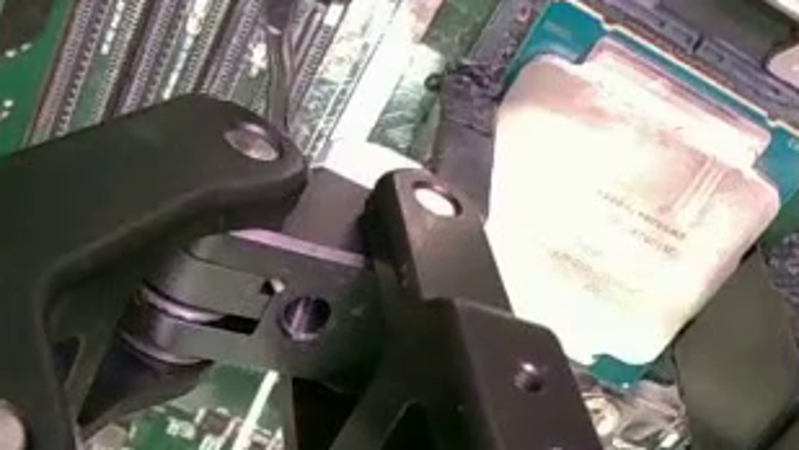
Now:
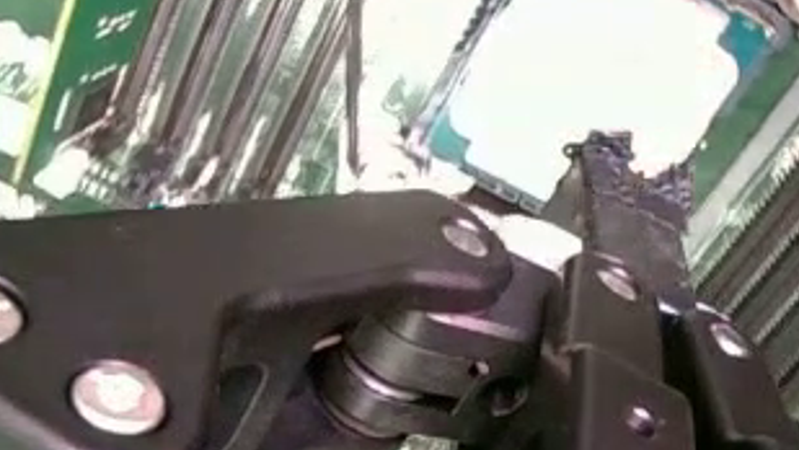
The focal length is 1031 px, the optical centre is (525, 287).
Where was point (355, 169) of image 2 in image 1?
hidden
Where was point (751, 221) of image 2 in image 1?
hidden
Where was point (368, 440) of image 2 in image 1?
on the gripper
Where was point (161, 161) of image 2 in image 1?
hidden
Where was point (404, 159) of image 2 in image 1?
hidden
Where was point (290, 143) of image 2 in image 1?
hidden
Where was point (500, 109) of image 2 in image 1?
hidden
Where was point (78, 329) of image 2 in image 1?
on the gripper
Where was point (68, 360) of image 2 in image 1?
on the gripper
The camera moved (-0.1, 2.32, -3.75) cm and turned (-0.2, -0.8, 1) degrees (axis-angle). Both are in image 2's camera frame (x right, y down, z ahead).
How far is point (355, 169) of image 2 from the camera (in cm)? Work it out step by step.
In image 1: hidden, so can't triangulate
Depth ≈ 20.2 cm
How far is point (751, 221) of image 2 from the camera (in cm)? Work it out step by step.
In image 1: hidden, so can't triangulate
Depth ≈ 21.0 cm
